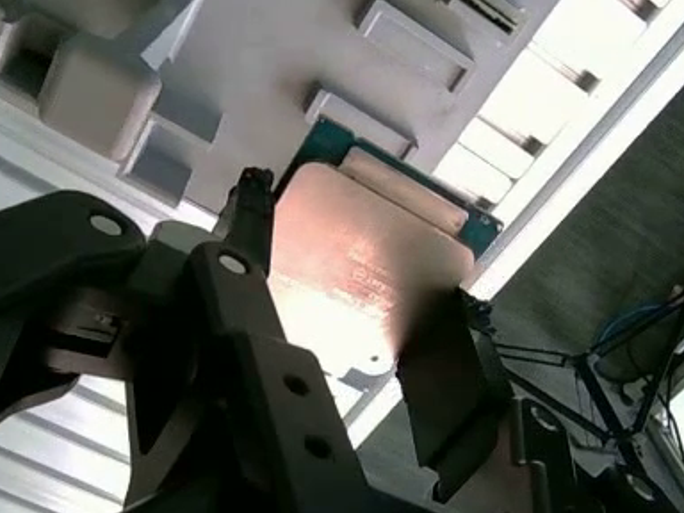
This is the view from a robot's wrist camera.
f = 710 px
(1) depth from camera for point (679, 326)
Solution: Maybe 123.5 centimetres.
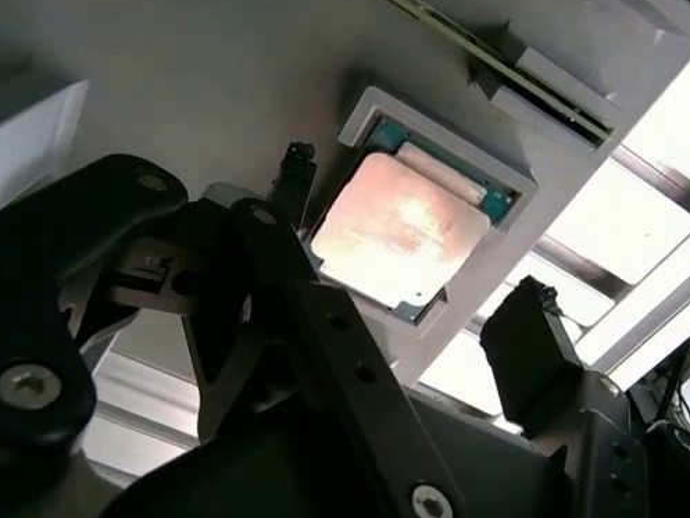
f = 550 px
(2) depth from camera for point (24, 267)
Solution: Maybe 7.5 centimetres.
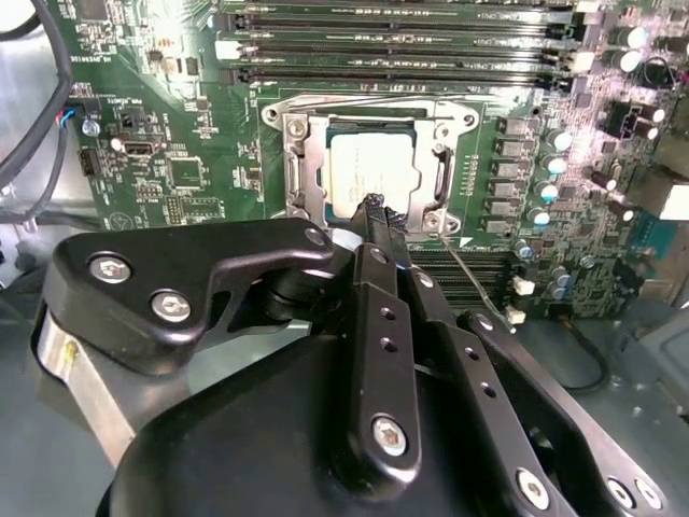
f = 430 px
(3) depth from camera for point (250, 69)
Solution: Maybe 18.9 centimetres.
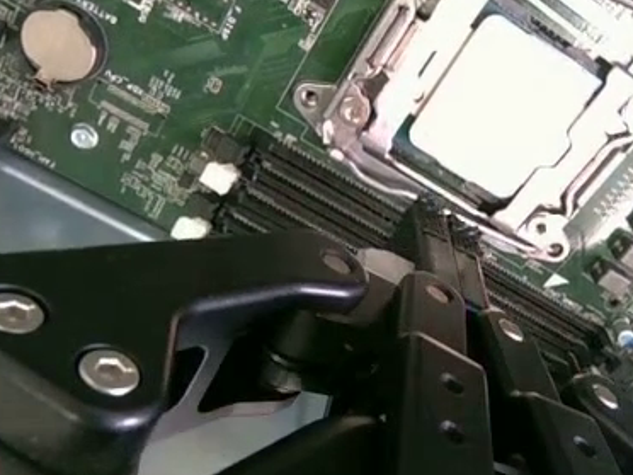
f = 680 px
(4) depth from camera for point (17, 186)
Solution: Maybe 21.1 centimetres.
